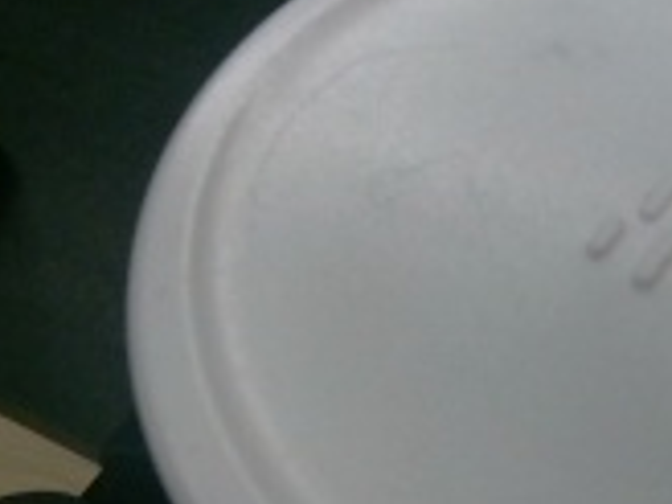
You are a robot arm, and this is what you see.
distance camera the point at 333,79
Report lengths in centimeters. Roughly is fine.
8cm.
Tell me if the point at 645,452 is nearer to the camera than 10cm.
Yes.
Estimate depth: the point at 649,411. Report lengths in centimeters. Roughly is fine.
6cm.
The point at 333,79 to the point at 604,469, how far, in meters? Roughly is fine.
0.04m.
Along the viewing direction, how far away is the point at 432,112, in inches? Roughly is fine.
3in.
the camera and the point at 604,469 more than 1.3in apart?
Yes.
